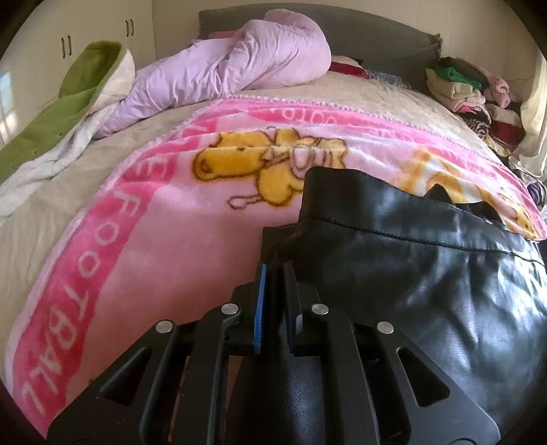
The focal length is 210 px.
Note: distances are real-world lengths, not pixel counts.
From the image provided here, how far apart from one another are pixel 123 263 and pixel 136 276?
2.4cm

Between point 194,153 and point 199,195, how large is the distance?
7.7cm

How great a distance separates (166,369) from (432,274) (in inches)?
6.28

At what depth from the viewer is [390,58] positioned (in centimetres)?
112.5

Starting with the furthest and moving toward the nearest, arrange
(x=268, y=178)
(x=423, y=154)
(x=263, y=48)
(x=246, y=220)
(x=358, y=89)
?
(x=358, y=89), (x=263, y=48), (x=423, y=154), (x=268, y=178), (x=246, y=220)

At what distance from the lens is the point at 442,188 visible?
0.19m

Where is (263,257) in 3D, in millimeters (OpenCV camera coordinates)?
(-7, 31, 160)

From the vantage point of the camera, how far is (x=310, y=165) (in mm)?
253

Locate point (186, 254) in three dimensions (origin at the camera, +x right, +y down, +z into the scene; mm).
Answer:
(-72, 30, 163)

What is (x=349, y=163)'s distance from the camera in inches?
10.35

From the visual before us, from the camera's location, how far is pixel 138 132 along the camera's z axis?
421 millimetres

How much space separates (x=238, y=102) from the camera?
44.7 centimetres

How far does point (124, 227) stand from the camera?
7.02 inches

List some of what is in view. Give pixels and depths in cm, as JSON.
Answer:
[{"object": "bunched lilac duvet", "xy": [232, 71], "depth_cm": 50.6}, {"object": "pink cartoon blanket", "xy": [164, 232], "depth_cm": 17.6}, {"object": "black leather garment", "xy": [427, 259], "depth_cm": 11.8}]

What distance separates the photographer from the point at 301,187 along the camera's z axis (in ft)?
0.77

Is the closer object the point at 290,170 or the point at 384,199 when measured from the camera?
the point at 384,199

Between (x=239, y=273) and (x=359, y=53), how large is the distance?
6.043 feet

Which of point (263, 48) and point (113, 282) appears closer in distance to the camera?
point (113, 282)
